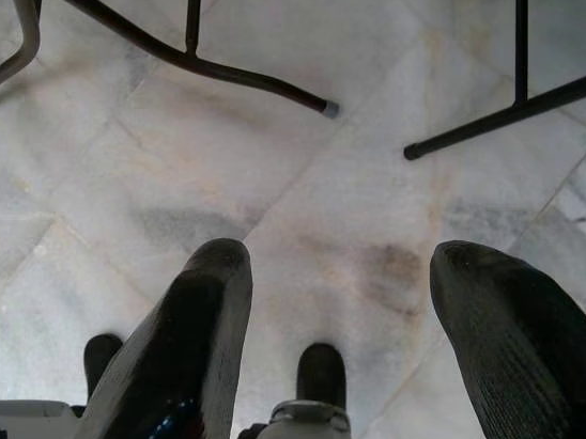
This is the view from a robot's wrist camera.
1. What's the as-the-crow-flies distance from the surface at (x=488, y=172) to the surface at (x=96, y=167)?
Around 634 mm.
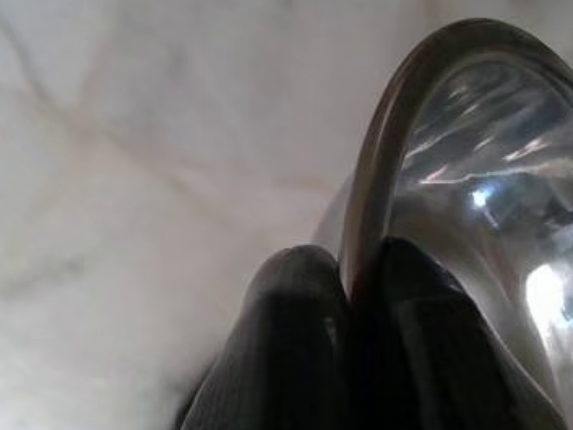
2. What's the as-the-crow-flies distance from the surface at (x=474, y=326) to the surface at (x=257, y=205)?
Around 619 mm.
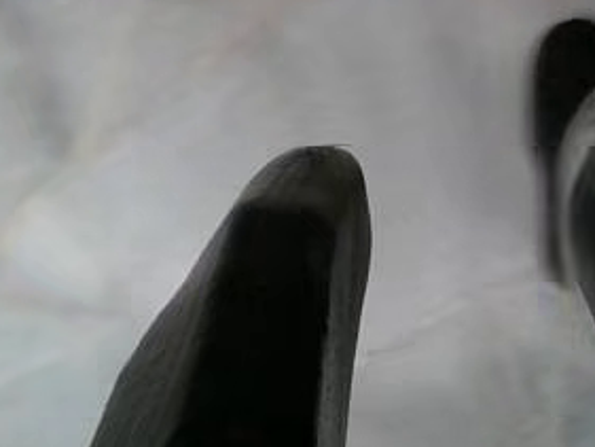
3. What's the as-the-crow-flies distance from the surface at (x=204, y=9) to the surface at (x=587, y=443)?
Around 437 mm.
